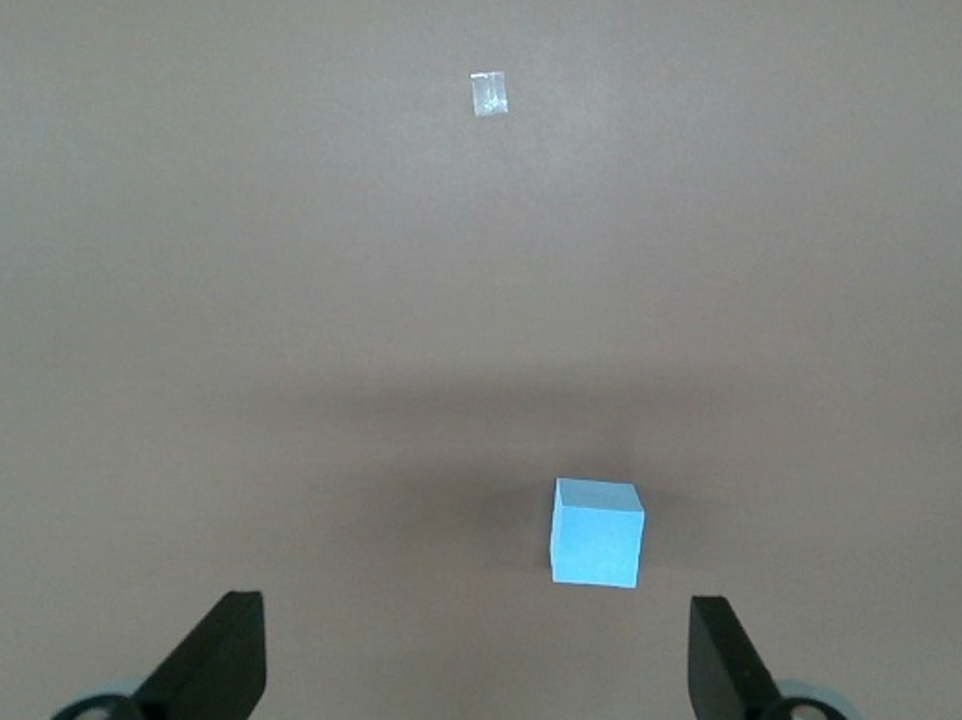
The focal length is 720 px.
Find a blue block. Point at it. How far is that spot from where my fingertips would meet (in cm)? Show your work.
Where the fingertips would meet: at (479, 609), depth ≈ 16.4 cm
Blue block: at (596, 544), depth ≈ 52.3 cm
Forward = object depth - fingertip depth = 52.3 - 16.4 = 35.9 cm
Right of the fingertips ≈ 6.2 cm
Down from the fingertips ≈ 8.8 cm
Straight-line distance = √(forward² + right² + down²) = √(35.9² + 6.2² + 8.8²) = 37.5 cm
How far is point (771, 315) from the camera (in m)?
0.545
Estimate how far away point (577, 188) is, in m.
0.526
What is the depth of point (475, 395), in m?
0.556
